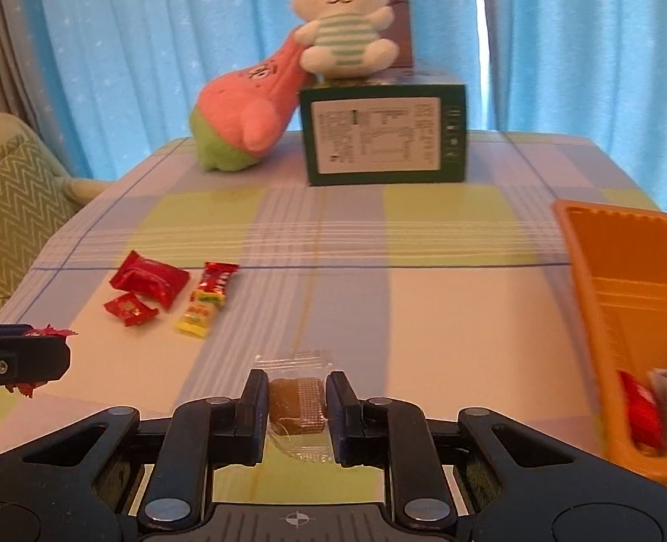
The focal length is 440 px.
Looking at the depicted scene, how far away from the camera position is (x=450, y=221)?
0.470m

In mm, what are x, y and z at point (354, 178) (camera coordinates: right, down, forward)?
(27, -117, 554)

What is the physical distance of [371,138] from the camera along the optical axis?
1.722 feet

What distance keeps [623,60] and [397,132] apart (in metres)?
0.518

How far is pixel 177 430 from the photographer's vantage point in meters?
0.078

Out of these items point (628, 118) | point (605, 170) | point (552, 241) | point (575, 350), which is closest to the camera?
point (575, 350)

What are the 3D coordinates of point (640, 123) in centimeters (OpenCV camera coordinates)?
(59.1, -27.8, 66.7)

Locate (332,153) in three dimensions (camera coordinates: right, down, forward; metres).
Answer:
(0.001, -0.145, 0.539)

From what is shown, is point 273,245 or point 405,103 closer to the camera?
point 273,245

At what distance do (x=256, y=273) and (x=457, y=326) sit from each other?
19.3 centimetres

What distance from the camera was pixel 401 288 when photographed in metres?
0.387

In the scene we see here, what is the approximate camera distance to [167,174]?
2.141 feet

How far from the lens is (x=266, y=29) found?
85.2cm

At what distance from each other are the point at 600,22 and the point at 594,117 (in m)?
0.185

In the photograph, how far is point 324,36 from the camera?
488 mm

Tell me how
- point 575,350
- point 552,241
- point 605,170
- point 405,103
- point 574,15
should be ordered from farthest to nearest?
point 574,15, point 605,170, point 405,103, point 552,241, point 575,350

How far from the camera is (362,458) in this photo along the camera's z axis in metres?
0.094

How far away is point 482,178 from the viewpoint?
0.556m

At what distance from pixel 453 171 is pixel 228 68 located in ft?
1.912

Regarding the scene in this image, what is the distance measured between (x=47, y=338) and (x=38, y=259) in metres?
0.426

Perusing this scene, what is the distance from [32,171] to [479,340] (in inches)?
47.54
